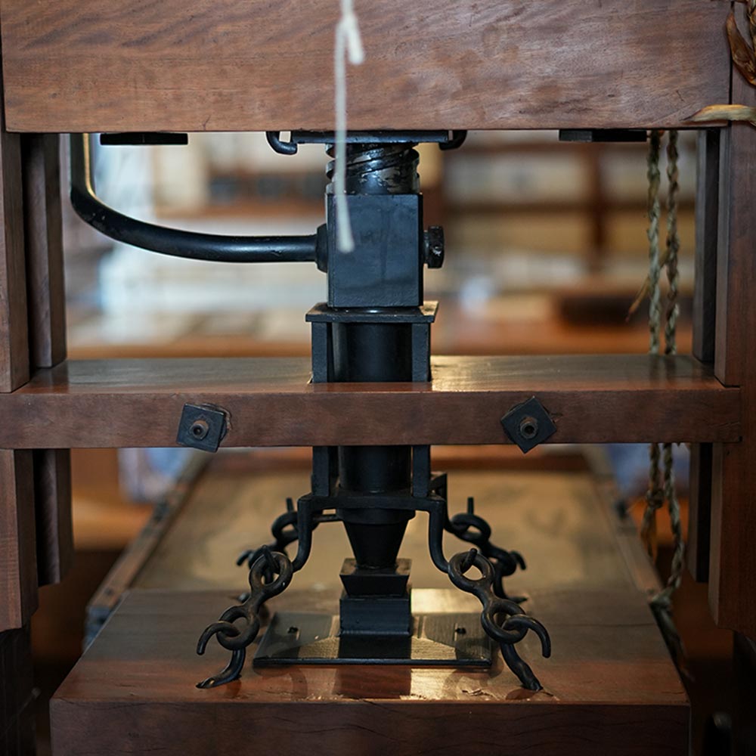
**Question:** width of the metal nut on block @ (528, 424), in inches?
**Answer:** 1.7 inches.

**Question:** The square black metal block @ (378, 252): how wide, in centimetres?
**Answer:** 9.0 centimetres.

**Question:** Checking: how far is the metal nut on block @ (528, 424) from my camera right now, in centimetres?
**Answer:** 164.0 centimetres.

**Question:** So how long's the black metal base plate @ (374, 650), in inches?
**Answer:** 8.7 inches.

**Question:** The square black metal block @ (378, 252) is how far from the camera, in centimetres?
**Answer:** 169.1 centimetres.

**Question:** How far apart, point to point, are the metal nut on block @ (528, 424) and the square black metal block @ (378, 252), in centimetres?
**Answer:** 21.4 centimetres.

